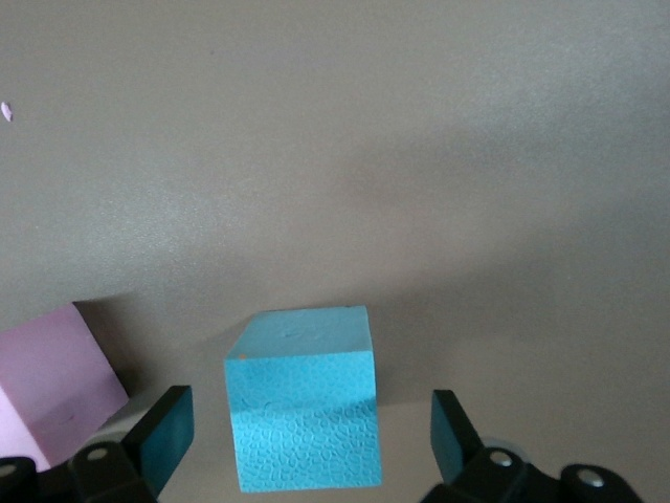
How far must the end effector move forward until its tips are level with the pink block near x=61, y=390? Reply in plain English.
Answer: The approach depth from the fingertips to the pink block near x=61, y=390 is about 27 millimeters.
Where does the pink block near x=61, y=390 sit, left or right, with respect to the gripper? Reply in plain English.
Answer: Measured against the claw, the pink block near x=61, y=390 lies left.
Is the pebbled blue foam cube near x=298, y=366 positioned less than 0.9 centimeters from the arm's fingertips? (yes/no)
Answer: no
